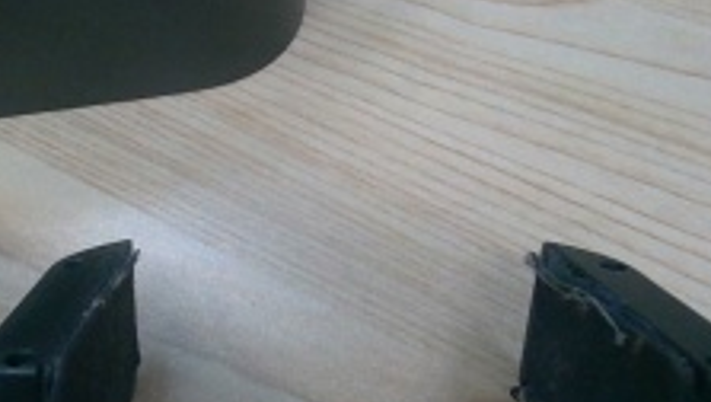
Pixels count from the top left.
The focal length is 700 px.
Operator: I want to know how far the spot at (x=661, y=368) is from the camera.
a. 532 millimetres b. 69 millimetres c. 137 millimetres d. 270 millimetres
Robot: b.
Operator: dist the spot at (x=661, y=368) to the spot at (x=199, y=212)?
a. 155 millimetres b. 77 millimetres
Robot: b.
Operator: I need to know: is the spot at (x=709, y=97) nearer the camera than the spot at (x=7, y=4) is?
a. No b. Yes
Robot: a.
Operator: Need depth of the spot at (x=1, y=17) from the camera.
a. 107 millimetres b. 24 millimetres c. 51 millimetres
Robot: a.
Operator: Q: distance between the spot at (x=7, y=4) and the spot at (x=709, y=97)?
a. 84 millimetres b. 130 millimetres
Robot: b.
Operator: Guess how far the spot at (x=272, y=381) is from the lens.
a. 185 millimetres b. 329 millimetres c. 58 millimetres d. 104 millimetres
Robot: d.
